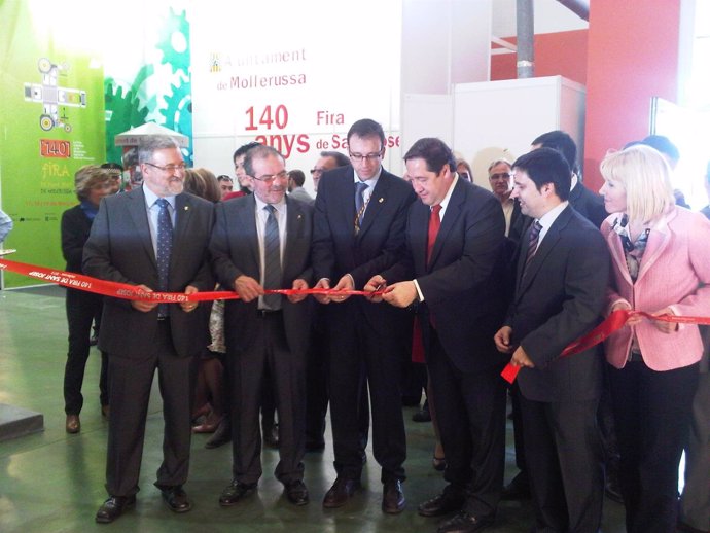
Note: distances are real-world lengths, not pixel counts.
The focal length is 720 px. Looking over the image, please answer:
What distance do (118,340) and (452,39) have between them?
6.94 metres

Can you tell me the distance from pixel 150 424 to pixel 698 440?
11.4 ft

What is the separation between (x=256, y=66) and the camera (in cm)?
1020

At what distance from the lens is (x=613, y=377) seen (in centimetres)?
294

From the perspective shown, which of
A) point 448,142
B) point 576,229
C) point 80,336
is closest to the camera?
point 576,229

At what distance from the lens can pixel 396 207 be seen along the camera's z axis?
11.8 ft

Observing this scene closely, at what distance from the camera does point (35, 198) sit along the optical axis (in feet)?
37.2

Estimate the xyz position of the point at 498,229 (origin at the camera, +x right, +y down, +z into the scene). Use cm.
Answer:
(66, -17, 330)

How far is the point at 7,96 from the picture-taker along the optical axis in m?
10.9

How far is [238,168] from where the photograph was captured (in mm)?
4836

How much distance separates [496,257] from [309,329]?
3.36ft

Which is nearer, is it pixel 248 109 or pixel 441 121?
pixel 441 121

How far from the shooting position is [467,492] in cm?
341

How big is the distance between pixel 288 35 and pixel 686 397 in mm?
8221

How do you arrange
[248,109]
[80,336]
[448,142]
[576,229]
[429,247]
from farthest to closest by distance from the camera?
[248,109] → [448,142] → [80,336] → [429,247] → [576,229]

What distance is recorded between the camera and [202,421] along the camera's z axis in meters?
4.99

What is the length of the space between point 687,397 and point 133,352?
243cm

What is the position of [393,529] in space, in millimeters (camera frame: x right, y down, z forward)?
(181, 1236, 3391)

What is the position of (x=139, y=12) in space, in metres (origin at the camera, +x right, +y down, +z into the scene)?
(-3.83, -4.50, 12.80)

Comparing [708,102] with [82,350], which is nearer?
[82,350]

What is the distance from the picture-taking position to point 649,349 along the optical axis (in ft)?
9.12

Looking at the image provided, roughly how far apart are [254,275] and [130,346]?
68 cm

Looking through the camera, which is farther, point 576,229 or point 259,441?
point 259,441
